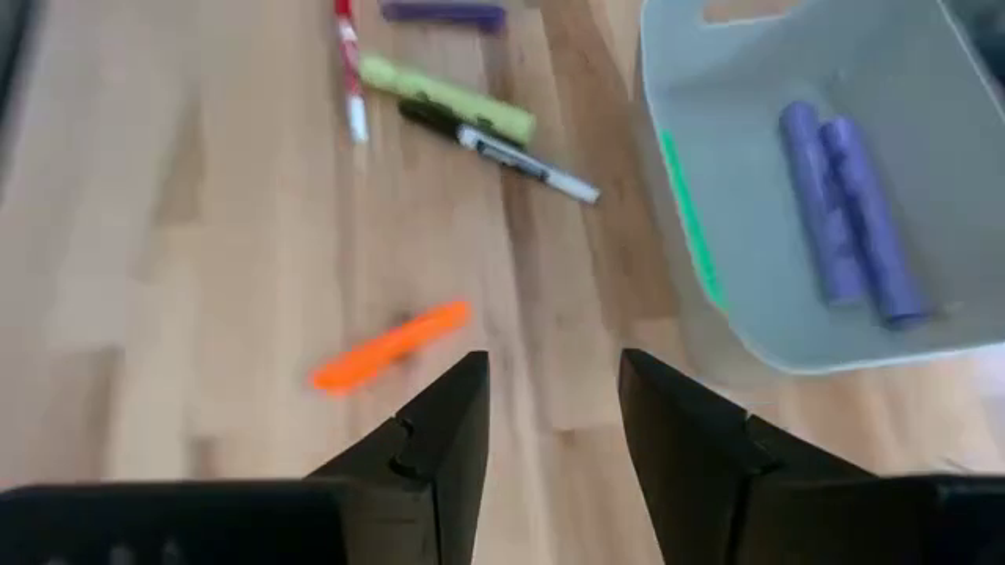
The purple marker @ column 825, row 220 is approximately 21 mm in width.
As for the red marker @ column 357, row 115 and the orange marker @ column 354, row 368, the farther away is the red marker.
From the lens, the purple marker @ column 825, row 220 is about 265 mm away.
